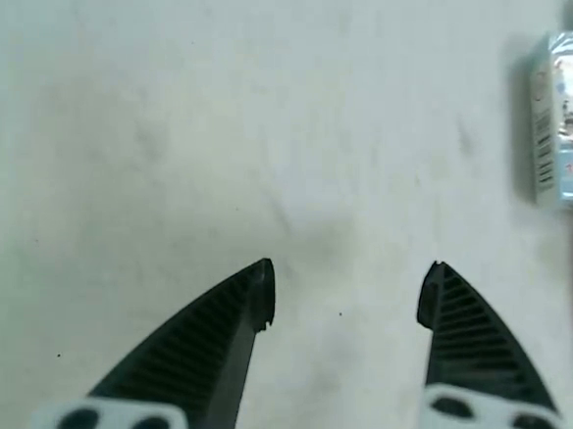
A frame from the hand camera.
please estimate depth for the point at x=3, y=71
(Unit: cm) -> 19.9 cm
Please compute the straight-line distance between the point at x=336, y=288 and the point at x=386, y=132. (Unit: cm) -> 6.7 cm
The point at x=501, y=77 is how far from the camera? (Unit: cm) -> 17.9 cm
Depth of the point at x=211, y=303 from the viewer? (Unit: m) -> 0.113 m
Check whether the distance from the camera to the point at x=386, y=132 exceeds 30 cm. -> no
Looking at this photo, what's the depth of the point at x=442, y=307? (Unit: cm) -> 10.7 cm
